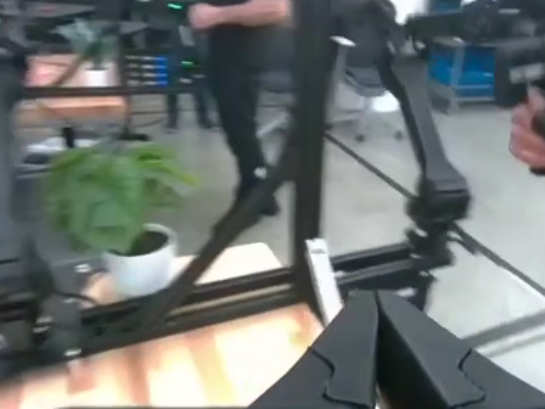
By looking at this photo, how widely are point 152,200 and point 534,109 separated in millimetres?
454

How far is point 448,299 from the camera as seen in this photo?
2.01m

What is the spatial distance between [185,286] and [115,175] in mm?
163

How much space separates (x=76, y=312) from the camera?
2.053 feet

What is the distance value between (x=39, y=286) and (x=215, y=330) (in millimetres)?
218

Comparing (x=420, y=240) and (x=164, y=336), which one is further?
(x=420, y=240)

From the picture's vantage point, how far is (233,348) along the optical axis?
2.004ft

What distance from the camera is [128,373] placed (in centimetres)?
57.7

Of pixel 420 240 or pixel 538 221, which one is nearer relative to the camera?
pixel 420 240

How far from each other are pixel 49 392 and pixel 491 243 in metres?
2.35

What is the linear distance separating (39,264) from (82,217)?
70mm

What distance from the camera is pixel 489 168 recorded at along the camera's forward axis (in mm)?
3374

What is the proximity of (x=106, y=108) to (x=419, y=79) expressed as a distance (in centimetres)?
137.7

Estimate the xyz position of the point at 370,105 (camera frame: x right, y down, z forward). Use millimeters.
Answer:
(920, -917, 4283)

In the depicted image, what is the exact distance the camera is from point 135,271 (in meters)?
0.67

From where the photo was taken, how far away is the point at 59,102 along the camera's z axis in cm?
180.4

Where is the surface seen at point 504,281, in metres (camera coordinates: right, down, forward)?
(1.124, 0.375, 2.108)

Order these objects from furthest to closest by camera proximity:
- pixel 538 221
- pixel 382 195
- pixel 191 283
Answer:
pixel 382 195 > pixel 538 221 > pixel 191 283

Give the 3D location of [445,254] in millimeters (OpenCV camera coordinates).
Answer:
(296, 86, 762)

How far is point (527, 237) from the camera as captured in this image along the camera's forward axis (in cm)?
246.1

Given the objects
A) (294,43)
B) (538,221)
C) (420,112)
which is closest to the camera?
(294,43)

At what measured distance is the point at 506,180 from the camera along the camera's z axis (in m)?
3.17

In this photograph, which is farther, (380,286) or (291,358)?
(380,286)
